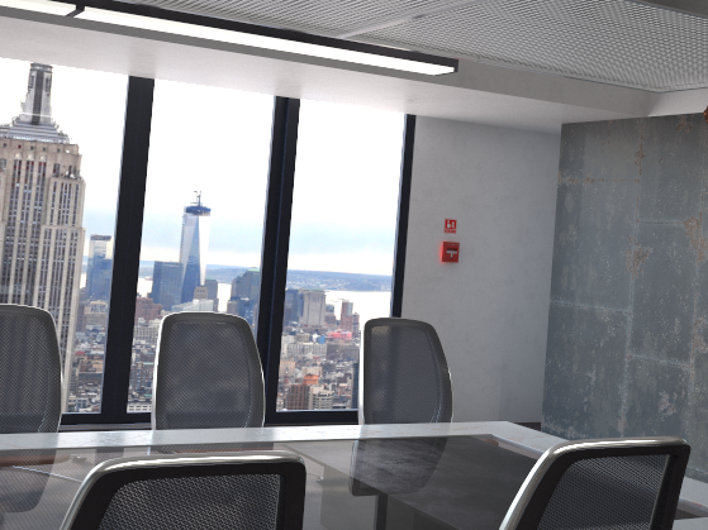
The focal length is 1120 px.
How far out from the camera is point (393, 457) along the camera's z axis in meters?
4.15

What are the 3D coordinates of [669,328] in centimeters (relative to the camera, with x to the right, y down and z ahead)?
(217, 44, 766)

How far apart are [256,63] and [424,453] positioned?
3365 mm

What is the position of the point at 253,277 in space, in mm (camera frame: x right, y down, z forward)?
(-767, 93, 8739)

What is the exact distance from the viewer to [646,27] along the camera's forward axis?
145 inches

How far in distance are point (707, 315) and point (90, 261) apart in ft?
14.1

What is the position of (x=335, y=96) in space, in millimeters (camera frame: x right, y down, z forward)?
(-141, -1242, 8242)

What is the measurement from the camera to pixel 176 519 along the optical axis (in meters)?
2.06

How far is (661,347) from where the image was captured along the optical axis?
304 inches

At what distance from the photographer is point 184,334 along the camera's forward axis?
478 centimetres

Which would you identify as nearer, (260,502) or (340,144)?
(260,502)

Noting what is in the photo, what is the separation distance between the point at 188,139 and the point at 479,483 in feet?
17.1

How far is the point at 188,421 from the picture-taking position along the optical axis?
15.4ft

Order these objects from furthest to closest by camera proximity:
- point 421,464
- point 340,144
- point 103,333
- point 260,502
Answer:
point 340,144
point 103,333
point 421,464
point 260,502

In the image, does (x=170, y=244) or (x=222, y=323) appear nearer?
(x=222, y=323)

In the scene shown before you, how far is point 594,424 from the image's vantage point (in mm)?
8316

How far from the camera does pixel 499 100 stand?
303 inches

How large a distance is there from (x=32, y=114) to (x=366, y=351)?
387 centimetres

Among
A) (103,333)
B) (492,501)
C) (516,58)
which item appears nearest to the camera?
(492,501)

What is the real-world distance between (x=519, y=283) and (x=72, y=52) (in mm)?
4470

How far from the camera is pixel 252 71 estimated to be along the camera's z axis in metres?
7.23

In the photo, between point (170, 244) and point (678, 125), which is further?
point (170, 244)

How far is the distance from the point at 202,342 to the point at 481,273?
5098mm
